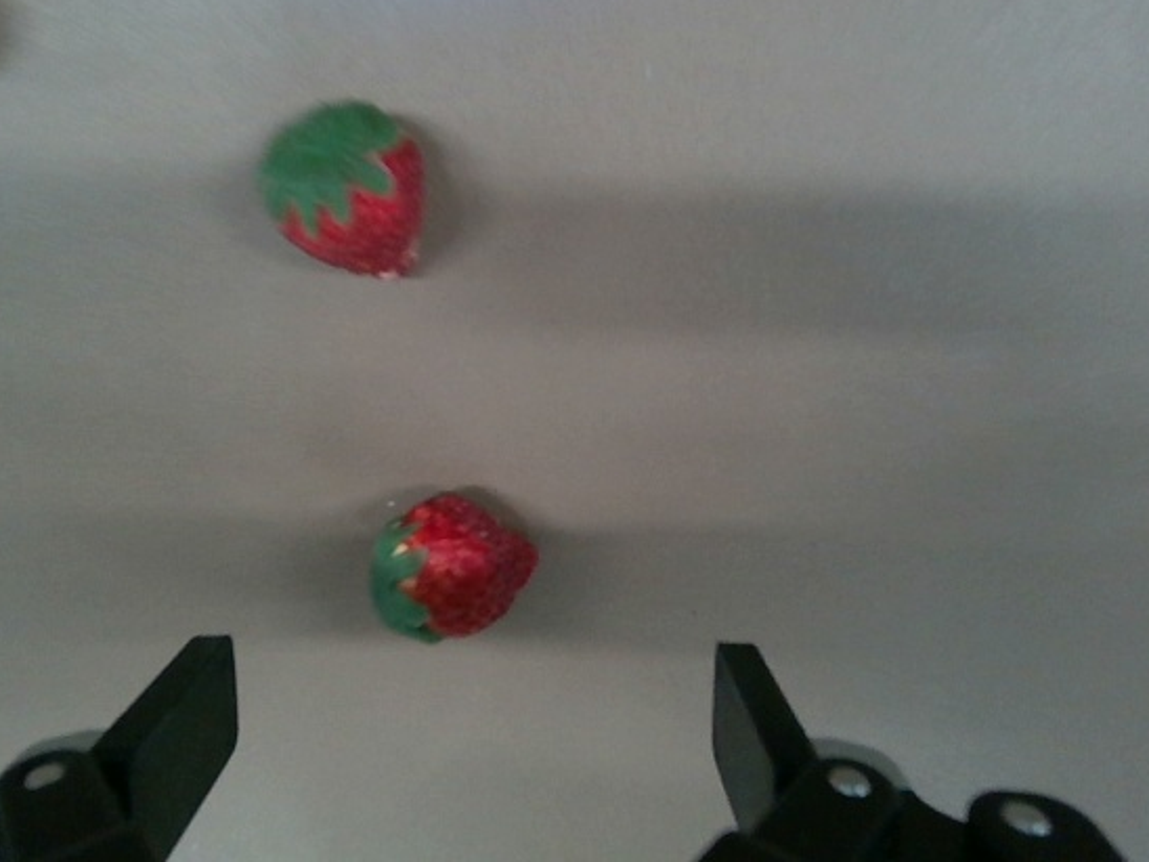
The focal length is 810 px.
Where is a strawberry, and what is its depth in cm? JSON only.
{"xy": [342, 170], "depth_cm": 14.7}
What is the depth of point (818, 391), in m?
0.19
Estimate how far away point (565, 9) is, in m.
0.16
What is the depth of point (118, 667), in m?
0.21
